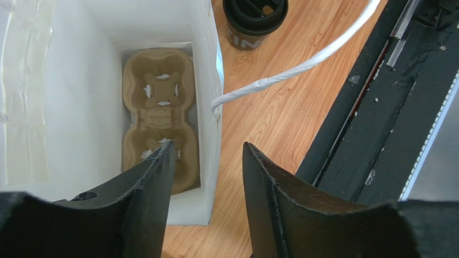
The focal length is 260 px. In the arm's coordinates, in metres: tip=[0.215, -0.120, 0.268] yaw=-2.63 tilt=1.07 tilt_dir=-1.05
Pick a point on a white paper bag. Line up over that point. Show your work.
White paper bag: at (69, 19)
Going straight down, the gripper lands at: (211, 161)
Gap right in the image ~ -0.134 m
Gap up in the image ~ 0.126 m
Image right, in the arm's axes = (cos(yaw), sin(yaw)) = (cos(-2.63), sin(-2.63)) = (-0.872, -0.490)
Image up, in the arm's axes = (-sin(yaw), cos(yaw)) = (0.490, -0.872)
Move = gap right * image right + gap up * image up = -0.134 * (-0.872, -0.490) + 0.126 * (0.490, -0.872) = (0.179, -0.044) m
Target = tip + move = (0.215, -0.120) + (0.179, -0.044) = (0.394, -0.164) m
Distance to move = sqrt(0.179**2 + (-0.044)**2) = 0.184 m
Lined up already (within 0.02 m)? 0.184 >= 0.02, so no
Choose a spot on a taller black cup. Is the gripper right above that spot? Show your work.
Taller black cup: at (255, 2)
Going straight down, the gripper lands at: (211, 161)
Gap right in the image ~ 0.056 m
Gap up in the image ~ 0.206 m
Image right, in the arm's axes = (cos(yaw), sin(yaw)) = (cos(-2.63), sin(-2.63)) = (-0.872, -0.490)
Image up, in the arm's axes = (-sin(yaw), cos(yaw)) = (0.490, -0.872)
Move = gap right * image right + gap up * image up = 0.056 * (-0.872, -0.490) + 0.206 * (0.490, -0.872) = (0.052, -0.207) m
Target = tip + move = (0.215, -0.120) + (0.052, -0.207) = (0.267, -0.327) m
Distance to move = sqrt(0.052**2 + (-0.207)**2) = 0.213 m
Lined up (within 0.02 m)? 0.213 >= 0.02, so no
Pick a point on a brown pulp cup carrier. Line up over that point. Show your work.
Brown pulp cup carrier: at (159, 84)
Going straight down, the gripper lands at: (211, 161)
Gap right in the image ~ -0.088 m
Gap up in the image ~ 0.125 m
Image right, in the arm's axes = (cos(yaw), sin(yaw)) = (cos(-2.63), sin(-2.63)) = (-0.872, -0.490)
Image up, in the arm's axes = (-sin(yaw), cos(yaw)) = (0.490, -0.872)
Move = gap right * image right + gap up * image up = -0.088 * (-0.872, -0.490) + 0.125 * (0.490, -0.872) = (0.138, -0.066) m
Target = tip + move = (0.215, -0.120) + (0.138, -0.066) = (0.353, -0.186) m
Distance to move = sqrt(0.138**2 + (-0.066)**2) = 0.153 m
Lined up already (within 0.02 m)? 0.153 >= 0.02, so no
